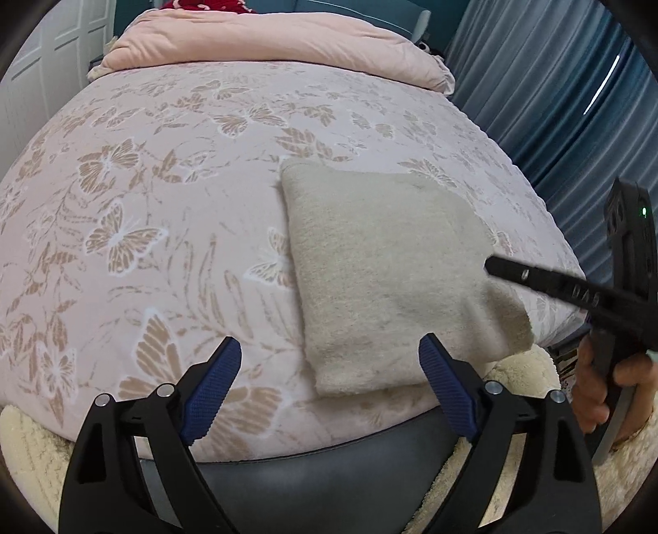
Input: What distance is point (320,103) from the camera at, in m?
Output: around 0.525 m
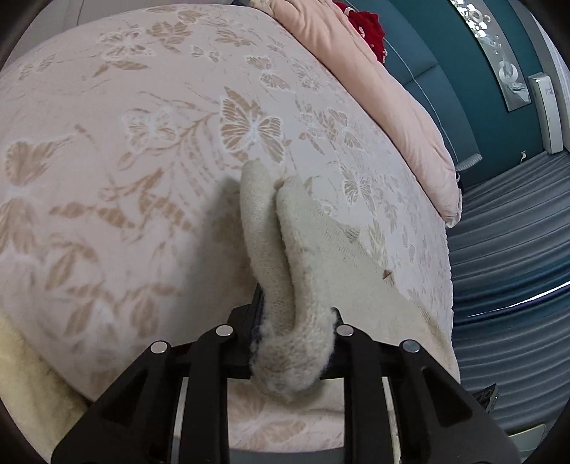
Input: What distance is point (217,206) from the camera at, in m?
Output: around 0.219 m
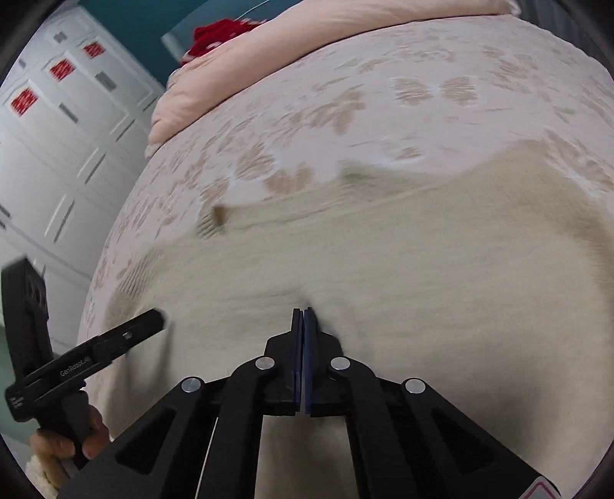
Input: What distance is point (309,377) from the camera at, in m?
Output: around 0.078 m
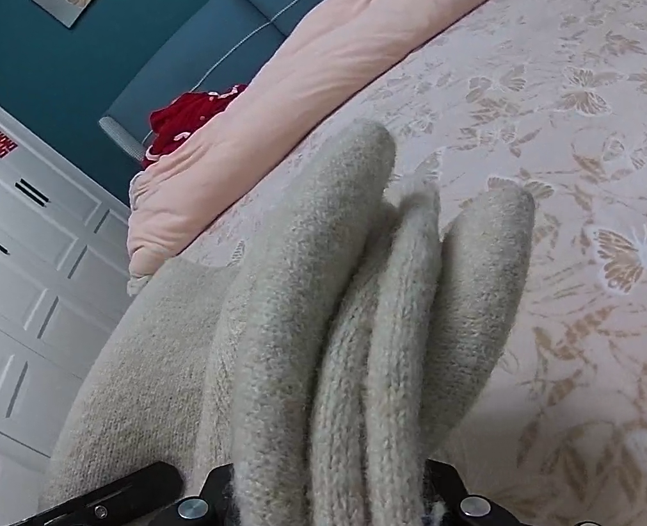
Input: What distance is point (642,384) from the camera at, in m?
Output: around 0.204 m
